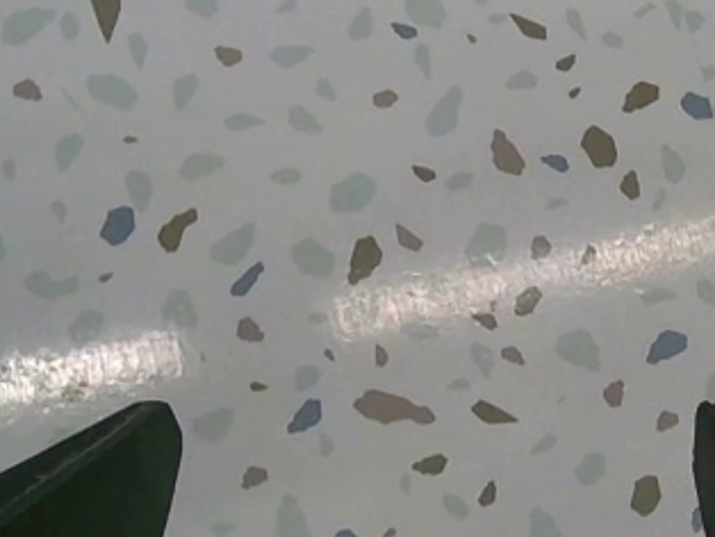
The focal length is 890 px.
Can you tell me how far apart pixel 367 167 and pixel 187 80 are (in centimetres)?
8.0

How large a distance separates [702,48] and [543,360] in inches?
6.23

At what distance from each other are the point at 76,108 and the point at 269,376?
0.430 feet

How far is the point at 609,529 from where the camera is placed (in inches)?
13.33

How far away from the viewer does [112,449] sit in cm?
12.6

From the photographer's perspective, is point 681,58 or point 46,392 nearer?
point 46,392

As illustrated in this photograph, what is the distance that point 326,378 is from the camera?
349mm

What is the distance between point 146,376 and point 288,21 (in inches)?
6.08

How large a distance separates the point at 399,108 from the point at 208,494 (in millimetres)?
170

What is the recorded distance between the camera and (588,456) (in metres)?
0.344

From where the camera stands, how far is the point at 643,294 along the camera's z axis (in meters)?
0.357

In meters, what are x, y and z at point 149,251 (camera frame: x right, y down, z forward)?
(-0.079, -0.007, 0.357)

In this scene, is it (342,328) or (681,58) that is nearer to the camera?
(342,328)

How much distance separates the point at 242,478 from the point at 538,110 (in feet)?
0.626

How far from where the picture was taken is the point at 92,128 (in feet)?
1.200

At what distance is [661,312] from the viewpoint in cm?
35.5

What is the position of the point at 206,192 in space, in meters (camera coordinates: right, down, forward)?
(-0.058, -0.030, 0.362)

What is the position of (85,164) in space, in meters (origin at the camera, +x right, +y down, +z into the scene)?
(-0.105, -0.040, 0.363)

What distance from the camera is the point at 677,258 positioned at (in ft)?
1.179

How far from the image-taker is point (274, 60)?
0.373 meters

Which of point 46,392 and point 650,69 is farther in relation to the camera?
point 650,69
